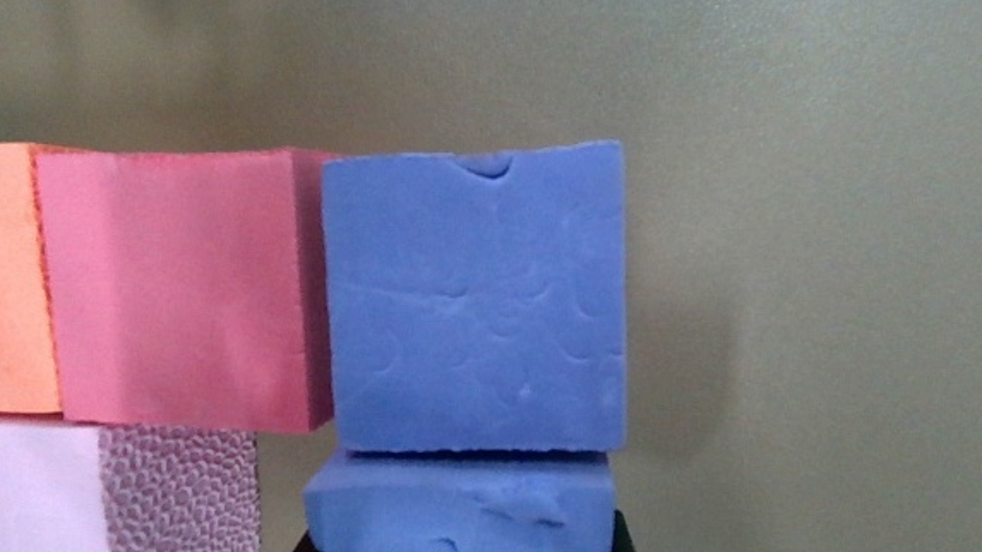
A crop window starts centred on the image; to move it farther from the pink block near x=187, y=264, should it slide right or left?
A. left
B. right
B
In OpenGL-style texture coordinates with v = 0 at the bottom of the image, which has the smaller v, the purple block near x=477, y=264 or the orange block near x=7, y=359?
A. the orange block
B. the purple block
A
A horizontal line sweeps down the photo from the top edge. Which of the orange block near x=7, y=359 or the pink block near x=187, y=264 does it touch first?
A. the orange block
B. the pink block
B
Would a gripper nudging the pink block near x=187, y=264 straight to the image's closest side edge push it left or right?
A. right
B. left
B
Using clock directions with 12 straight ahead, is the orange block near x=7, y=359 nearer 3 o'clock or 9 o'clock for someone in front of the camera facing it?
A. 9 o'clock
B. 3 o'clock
B
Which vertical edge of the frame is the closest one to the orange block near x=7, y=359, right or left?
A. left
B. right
A
